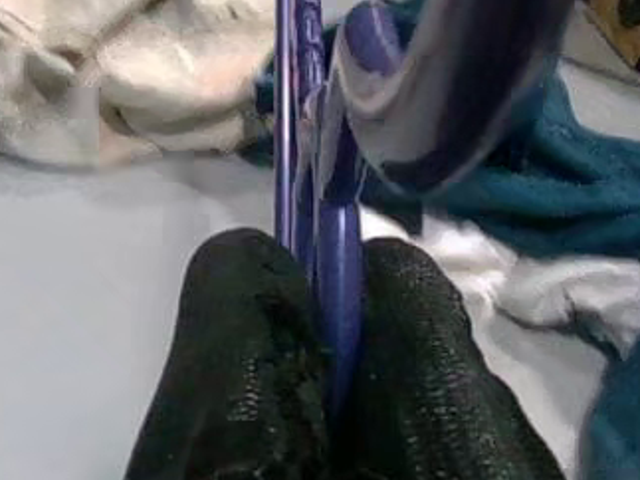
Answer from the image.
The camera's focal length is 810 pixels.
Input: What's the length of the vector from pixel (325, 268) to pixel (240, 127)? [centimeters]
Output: 37.0 cm
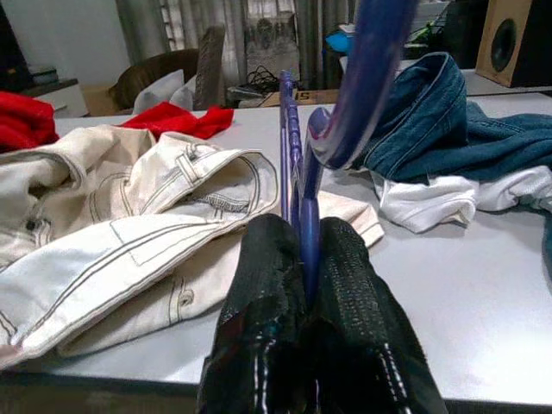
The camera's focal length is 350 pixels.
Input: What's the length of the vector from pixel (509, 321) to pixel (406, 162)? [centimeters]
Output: 18.1 cm
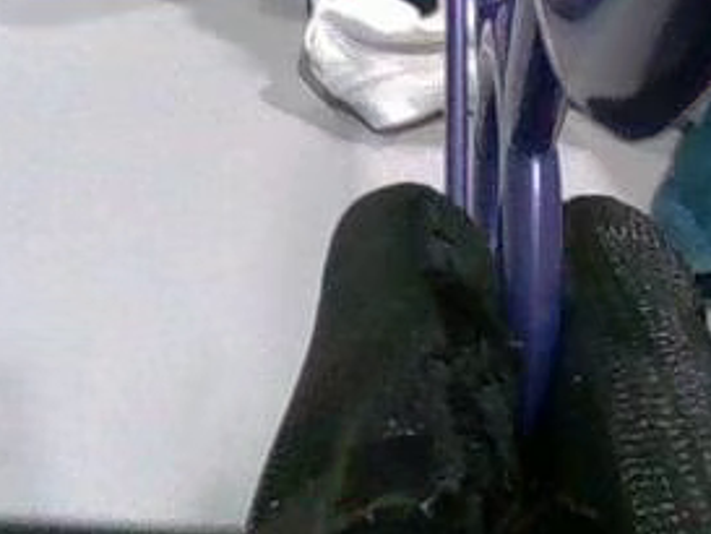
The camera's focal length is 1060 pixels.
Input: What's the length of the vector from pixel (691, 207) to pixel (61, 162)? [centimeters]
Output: 20.8 cm
